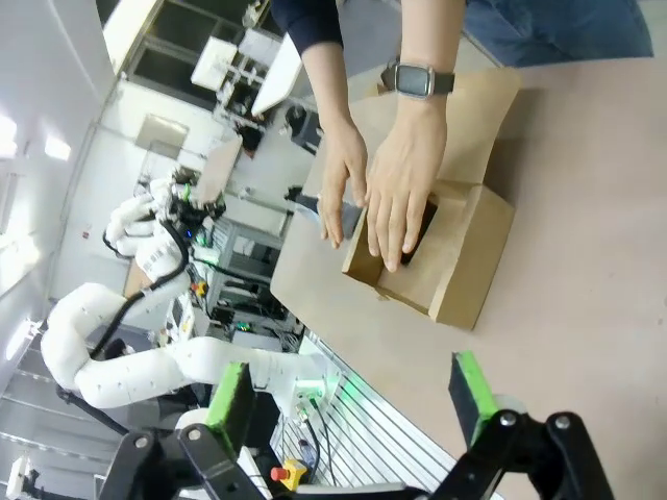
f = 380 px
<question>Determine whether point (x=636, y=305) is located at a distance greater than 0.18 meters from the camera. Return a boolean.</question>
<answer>True</answer>
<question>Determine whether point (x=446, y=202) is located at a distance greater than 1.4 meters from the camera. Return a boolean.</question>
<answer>False</answer>
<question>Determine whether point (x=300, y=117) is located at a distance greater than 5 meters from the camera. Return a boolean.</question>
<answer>False</answer>
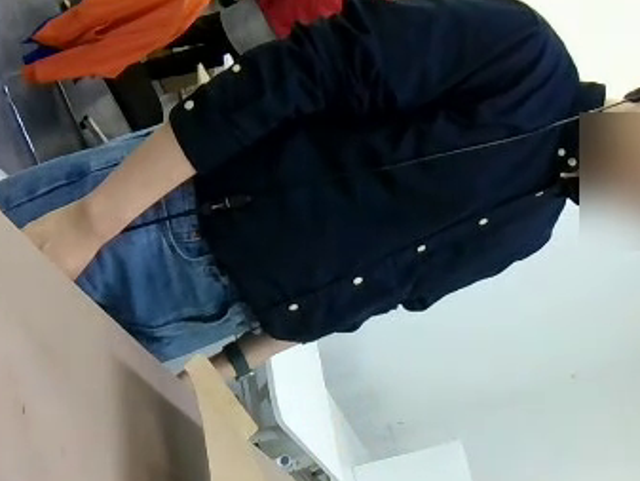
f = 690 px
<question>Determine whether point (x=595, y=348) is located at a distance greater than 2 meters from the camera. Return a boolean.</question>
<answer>True</answer>
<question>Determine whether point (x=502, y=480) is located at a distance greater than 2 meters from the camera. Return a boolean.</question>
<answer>True</answer>
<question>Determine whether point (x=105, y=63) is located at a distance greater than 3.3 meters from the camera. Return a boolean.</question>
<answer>False</answer>
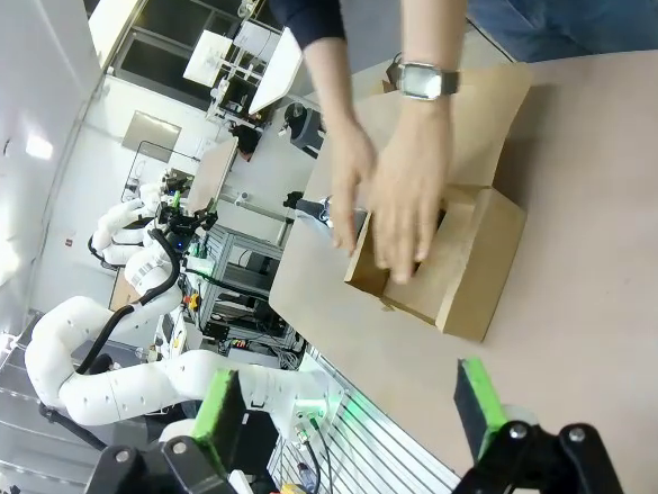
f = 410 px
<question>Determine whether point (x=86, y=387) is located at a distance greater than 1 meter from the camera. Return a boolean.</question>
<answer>False</answer>
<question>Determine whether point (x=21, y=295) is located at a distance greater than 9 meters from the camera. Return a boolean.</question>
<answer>False</answer>
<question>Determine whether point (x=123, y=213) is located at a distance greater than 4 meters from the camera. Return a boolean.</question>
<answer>False</answer>
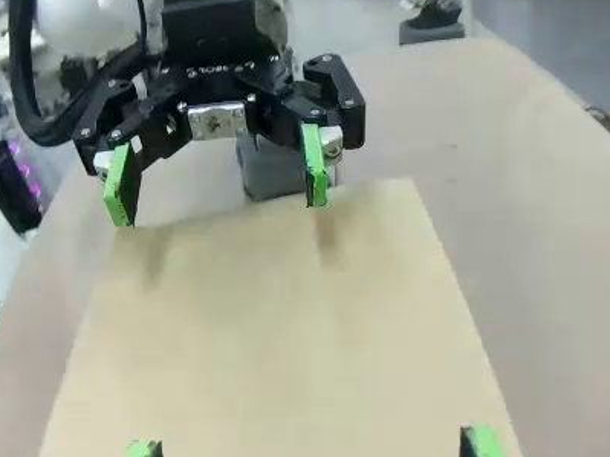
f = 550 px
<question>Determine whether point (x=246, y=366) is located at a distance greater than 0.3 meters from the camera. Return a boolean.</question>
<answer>False</answer>
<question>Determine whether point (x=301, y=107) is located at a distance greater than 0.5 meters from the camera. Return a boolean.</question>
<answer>False</answer>
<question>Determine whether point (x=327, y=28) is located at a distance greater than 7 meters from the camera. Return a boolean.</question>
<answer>False</answer>
